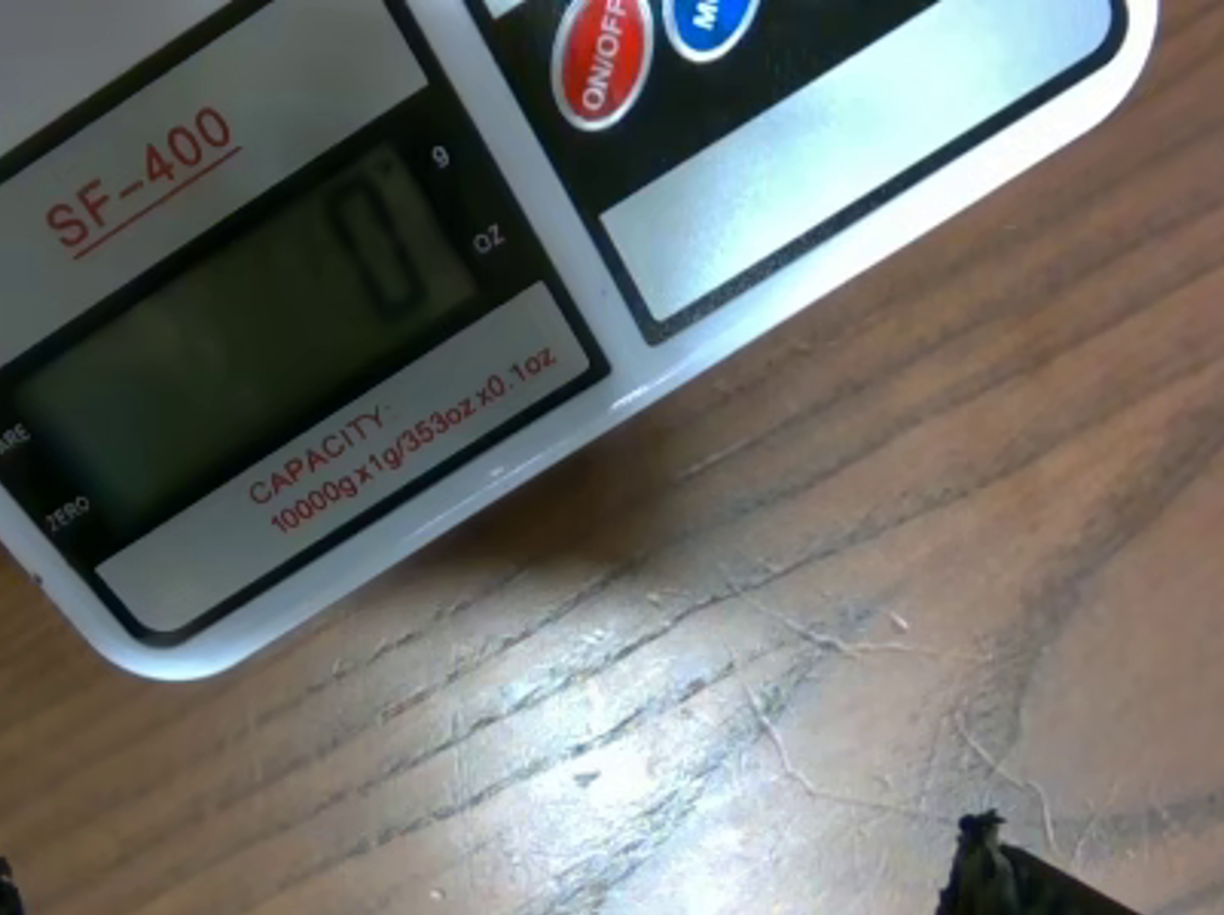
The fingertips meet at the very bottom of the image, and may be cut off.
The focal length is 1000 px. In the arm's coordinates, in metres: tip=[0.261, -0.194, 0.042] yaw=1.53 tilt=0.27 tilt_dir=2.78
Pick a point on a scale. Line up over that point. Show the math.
Scale: at (251, 263)
Going straight down, the gripper lands at: (447, 706)
Offset right in the image ≈ -0.024 m
Offset up in the image ≈ 0.061 m
Image right, in the arm's axes = (cos(yaw), sin(yaw)) = (cos(1.53), sin(1.53)) = (0.041, 0.999)
Image up, in the arm's axes = (-sin(yaw), cos(yaw)) = (-0.999, 0.041)
Move = offset right × image right + offset up × image up = -0.024 × (0.041, 0.999) + 0.061 × (-0.999, 0.041) = (-0.062, -0.021) m
Target = tip + move = (0.261, -0.194) + (-0.062, -0.021) = (0.199, -0.215) m
Length of the move = √((-0.062)² + (-0.021)²) = 0.065 m
Lined up before the move (within 0.02 m)? 0.065 ≥ 0.02, so no
